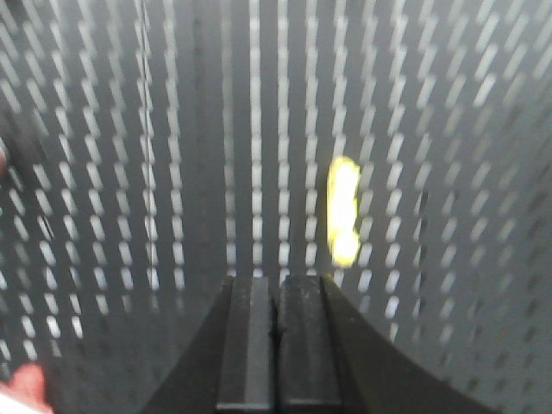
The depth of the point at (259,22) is 246 millimeters.
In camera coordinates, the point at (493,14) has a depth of 239 millimeters.
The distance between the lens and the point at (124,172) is 256 millimeters.
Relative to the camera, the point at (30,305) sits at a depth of 268 millimeters.
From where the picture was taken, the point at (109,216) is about 259 millimeters away.
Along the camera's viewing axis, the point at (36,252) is 264 millimeters out.
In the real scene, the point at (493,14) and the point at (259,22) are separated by 131 millimeters, point to point.
